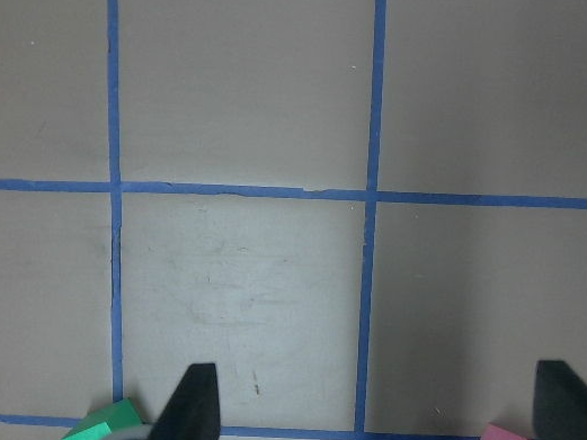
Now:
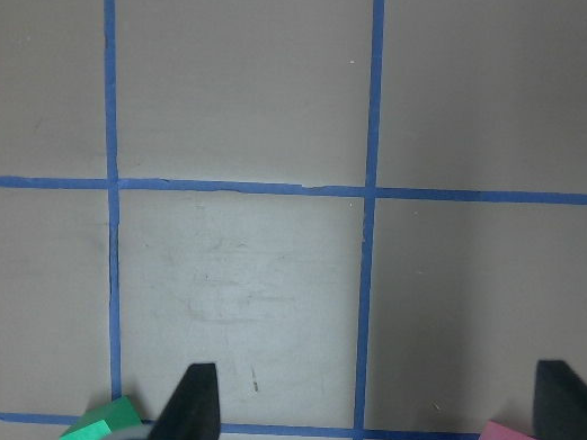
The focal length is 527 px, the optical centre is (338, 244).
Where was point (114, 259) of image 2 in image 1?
[116, 262]
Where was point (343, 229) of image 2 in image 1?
[344, 232]
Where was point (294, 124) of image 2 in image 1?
[296, 128]
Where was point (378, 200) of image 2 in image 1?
[379, 204]
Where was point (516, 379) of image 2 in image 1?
[516, 383]
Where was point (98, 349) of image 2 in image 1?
[100, 351]
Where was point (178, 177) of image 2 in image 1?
[180, 180]
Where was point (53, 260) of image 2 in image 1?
[55, 263]
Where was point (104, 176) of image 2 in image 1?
[106, 179]
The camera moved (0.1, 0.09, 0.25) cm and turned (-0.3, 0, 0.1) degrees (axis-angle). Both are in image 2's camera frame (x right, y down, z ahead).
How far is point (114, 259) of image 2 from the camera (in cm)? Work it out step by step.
In image 1: (116, 262)
Lens distortion: small
With the camera's turn undone = (116, 262) rotated by (0.3, 0, -0.1) degrees = (116, 260)
Shift in x = 116 − 114 = 2 px, too small to triangulate
Depth ≈ 49.9 cm
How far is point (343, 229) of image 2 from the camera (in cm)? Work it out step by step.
In image 1: (344, 232)
Lens distortion: small
With the camera's turn undone = (344, 232) rotated by (0.3, 0, -0.1) degrees = (344, 229)
Shift in x = 344 − 343 = 1 px, too small to triangulate
Depth ≈ 49.1 cm
